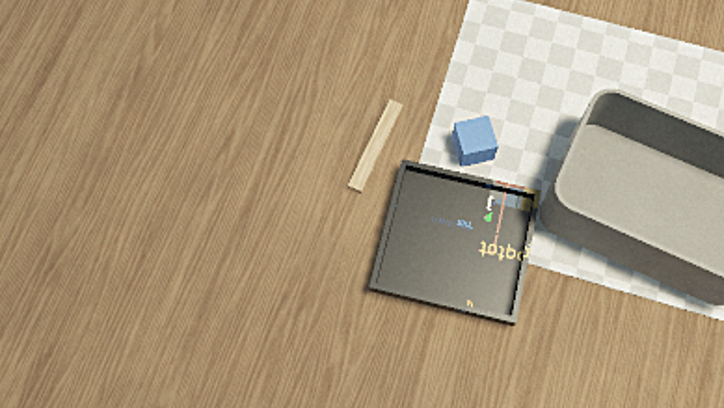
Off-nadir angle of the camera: 18 degrees
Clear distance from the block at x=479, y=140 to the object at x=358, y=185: 6.0 cm
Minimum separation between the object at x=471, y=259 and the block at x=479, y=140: 1.2 cm
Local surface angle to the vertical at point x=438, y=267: 90 degrees
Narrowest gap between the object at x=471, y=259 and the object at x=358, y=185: 2.5 cm
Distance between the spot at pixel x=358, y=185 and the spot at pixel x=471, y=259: 13.6 cm
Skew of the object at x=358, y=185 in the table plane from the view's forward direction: 29 degrees
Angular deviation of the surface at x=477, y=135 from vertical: 90 degrees
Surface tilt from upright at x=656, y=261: 0 degrees
